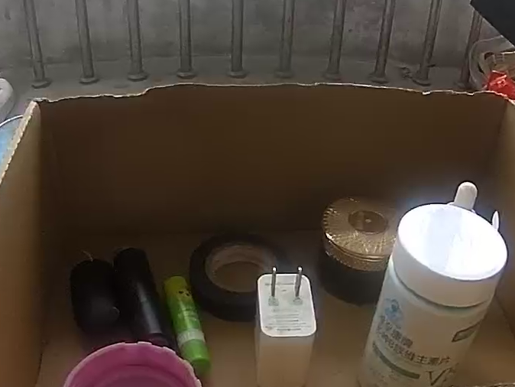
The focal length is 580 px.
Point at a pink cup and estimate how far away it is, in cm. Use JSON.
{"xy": [132, 382], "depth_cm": 28.6}
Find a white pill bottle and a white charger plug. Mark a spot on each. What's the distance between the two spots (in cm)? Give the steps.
White pill bottle: at (432, 293), depth ≈ 24.3 cm
White charger plug: at (285, 331), depth ≈ 28.6 cm
Difference across the image ≈ 6.5 cm
Depth difference = 28.6 - 24.3 = 4.3 cm
Total distance = sqrt(difference across the image^2 + depth difference^2) = sqrt(6.5^2 + 4.3^2) = 7.8 cm
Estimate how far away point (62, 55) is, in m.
1.595
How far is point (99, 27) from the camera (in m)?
1.539
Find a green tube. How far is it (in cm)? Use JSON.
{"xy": [186, 323], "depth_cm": 32.8}
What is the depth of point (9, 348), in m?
0.265
